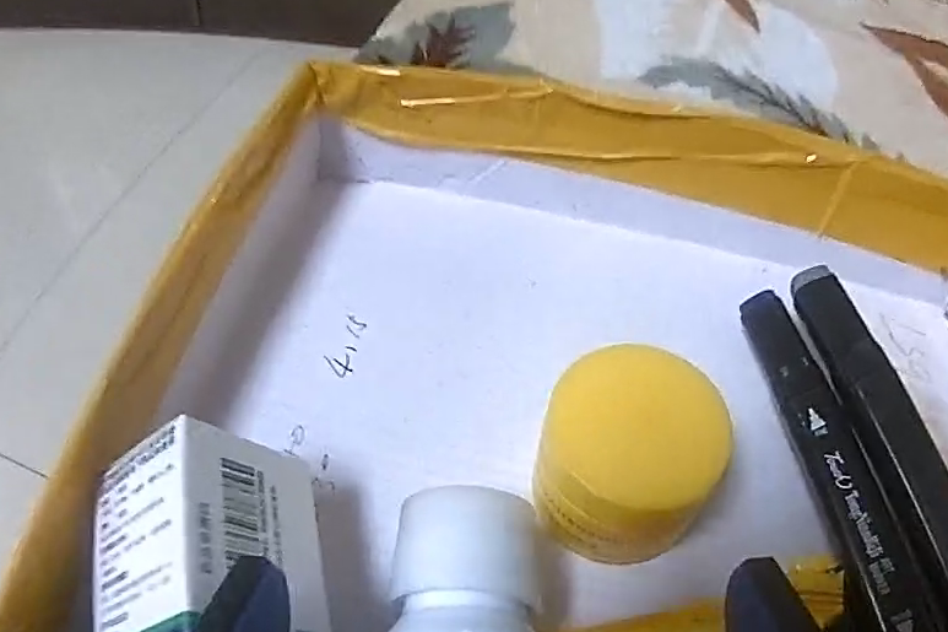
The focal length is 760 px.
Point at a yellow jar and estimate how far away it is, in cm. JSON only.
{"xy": [634, 450], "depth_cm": 15.1}
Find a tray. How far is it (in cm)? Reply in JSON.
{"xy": [393, 113], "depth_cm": 21.8}
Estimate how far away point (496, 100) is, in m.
0.211
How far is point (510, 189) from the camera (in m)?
0.229
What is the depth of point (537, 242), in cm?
22.4
